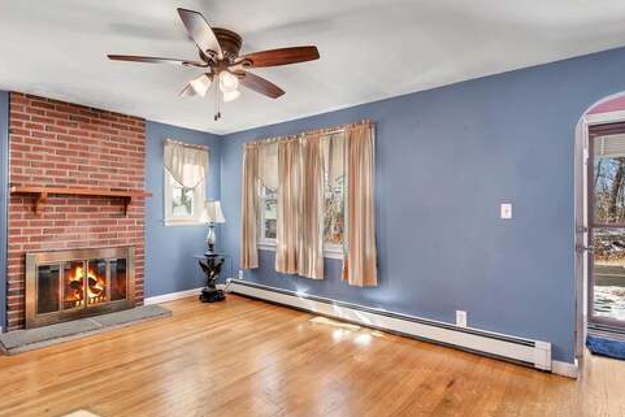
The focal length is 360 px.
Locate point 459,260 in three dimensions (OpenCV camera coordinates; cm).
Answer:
(134, 47, 351)

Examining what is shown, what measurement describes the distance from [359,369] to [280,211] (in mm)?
2269

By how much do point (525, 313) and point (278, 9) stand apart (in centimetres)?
304

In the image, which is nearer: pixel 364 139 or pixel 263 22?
pixel 263 22

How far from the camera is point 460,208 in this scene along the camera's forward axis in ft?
11.5

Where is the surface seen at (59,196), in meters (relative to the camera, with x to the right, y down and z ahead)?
(-2.79, -0.13, 3.66)

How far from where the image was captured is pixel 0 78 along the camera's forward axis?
2.96 m

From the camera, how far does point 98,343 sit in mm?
3264

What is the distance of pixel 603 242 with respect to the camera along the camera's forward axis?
4427mm

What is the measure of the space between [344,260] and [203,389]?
208 centimetres

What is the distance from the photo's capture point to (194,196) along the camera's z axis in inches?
204

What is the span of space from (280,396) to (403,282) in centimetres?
183

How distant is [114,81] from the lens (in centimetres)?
311

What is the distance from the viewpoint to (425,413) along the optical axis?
239 centimetres

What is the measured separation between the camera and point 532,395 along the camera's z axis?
2.68 m

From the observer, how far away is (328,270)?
4.40 m

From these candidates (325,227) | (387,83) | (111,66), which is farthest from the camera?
(325,227)

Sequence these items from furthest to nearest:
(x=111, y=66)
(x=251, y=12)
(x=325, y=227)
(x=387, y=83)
(x=325, y=227) → (x=387, y=83) → (x=111, y=66) → (x=251, y=12)

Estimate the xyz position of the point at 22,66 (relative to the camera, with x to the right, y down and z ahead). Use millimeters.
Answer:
(-2434, -1188, 2716)

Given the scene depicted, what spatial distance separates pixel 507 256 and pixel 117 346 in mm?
3577

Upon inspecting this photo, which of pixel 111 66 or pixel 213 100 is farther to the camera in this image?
pixel 213 100

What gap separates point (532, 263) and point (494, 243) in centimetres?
30
